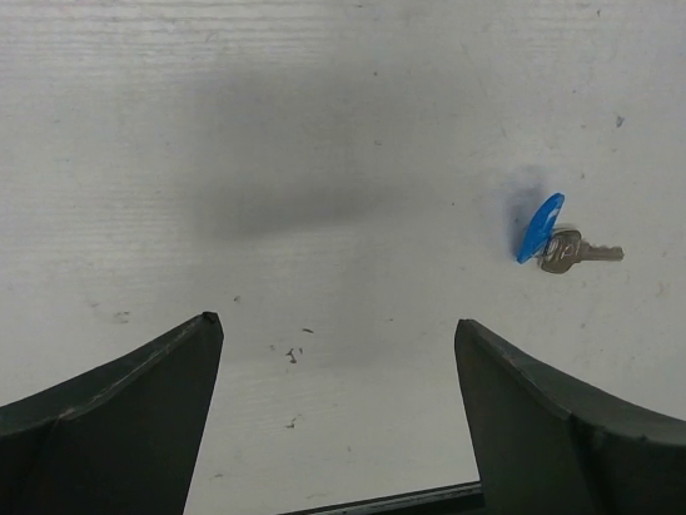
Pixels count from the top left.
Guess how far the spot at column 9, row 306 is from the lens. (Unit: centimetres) Approximately 21.9 centimetres.
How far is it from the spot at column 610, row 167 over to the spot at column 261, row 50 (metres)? Approximately 0.182 metres.
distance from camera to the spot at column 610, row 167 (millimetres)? Approximately 251 millimetres.
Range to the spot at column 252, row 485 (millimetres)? Approximately 280 millimetres.
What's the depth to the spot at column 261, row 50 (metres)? Approximately 0.202 metres.
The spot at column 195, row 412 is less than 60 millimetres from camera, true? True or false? False.
